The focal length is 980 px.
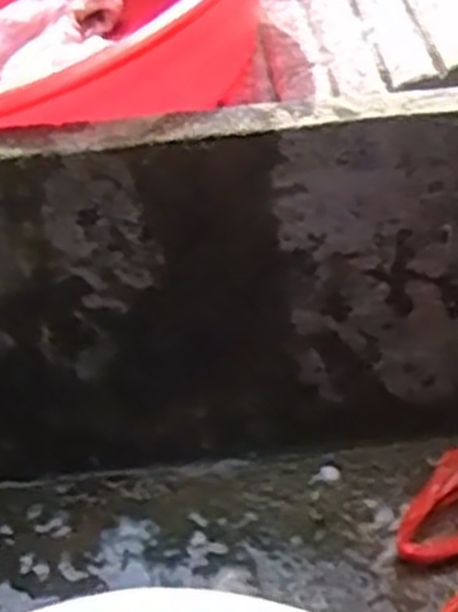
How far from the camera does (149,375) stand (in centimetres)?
56.6

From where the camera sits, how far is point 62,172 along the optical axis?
492mm

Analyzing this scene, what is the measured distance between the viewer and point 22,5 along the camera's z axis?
0.681m

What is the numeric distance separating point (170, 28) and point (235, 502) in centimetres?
27.4

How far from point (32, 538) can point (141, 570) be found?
66 mm

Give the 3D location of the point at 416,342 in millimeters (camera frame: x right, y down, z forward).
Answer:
(109, 20, 569)

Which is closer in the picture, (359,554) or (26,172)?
(26,172)

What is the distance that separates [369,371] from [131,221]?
0.171 meters

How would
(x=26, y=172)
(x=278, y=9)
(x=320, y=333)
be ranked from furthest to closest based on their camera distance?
(x=278, y=9) → (x=320, y=333) → (x=26, y=172)

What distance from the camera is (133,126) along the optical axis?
494 millimetres

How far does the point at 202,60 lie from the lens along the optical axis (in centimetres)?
55.0

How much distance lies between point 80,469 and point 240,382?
11.0cm

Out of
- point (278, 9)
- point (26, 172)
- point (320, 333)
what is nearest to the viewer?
point (26, 172)

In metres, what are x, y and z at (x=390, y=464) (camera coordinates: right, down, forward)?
(0.097, 0.094, 0.598)

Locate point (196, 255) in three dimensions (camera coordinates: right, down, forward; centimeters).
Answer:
(-1.8, -2.7, 52.7)

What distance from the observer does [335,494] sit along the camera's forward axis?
58.7cm

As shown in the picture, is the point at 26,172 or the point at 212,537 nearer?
the point at 26,172

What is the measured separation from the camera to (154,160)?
495 mm

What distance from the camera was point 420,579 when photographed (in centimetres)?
55.6

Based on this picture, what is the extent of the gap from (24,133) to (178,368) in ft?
0.529

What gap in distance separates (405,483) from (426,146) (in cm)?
20.5

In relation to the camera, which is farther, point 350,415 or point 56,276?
point 350,415

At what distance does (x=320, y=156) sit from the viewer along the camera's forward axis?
501 millimetres
